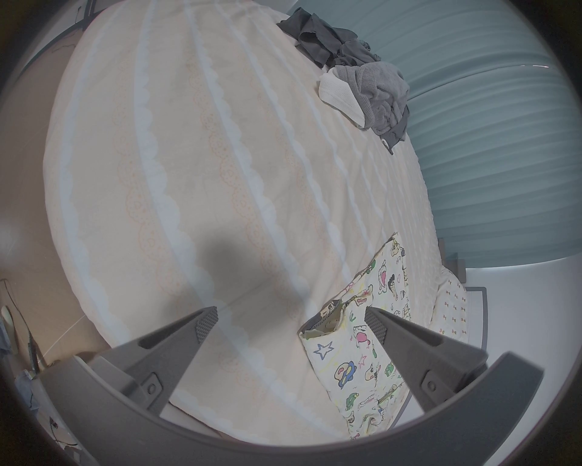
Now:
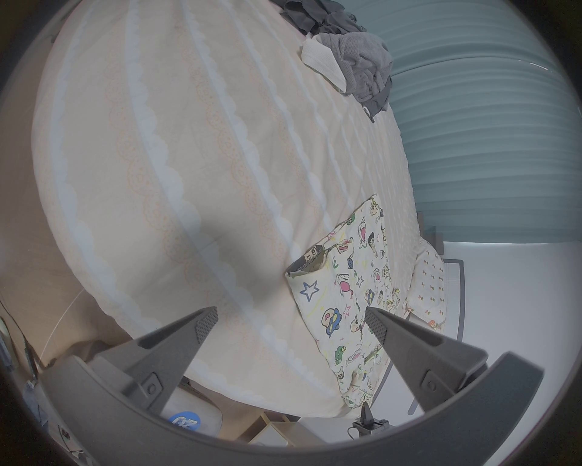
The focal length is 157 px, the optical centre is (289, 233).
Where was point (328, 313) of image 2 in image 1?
[342, 368]
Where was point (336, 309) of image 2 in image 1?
[350, 362]
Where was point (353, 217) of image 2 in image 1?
[374, 264]
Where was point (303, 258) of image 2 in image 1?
[319, 314]
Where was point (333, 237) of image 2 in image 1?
[351, 289]
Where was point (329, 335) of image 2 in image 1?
[341, 387]
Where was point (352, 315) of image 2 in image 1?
[368, 364]
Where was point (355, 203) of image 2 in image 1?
[376, 247]
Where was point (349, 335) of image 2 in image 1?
[363, 384]
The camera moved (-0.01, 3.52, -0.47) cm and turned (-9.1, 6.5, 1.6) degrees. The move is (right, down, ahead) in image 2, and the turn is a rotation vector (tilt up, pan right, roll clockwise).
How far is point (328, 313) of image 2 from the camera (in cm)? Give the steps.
Match in image 1: (342, 368)
Lens distortion: too large to triangulate
Depth by eye ≈ 19.5 cm
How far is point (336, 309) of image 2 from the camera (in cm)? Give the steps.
Match in image 1: (350, 362)
Lens distortion: too large to triangulate
Depth by eye ≈ 20.9 cm
